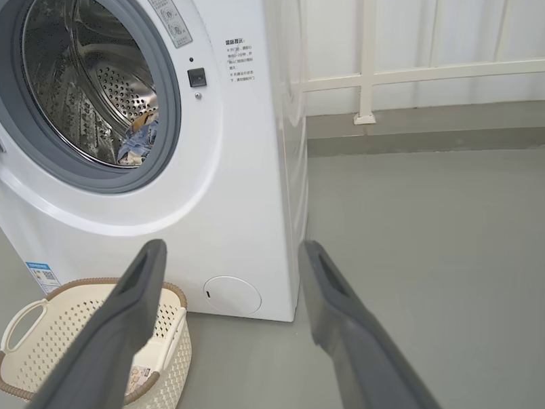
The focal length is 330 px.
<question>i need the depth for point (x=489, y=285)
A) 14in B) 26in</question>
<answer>B)</answer>
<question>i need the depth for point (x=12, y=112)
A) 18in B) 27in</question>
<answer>A)</answer>
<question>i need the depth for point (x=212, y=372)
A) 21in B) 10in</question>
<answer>A)</answer>
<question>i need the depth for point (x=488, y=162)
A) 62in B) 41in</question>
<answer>B)</answer>
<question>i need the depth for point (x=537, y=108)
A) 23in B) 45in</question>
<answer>B)</answer>
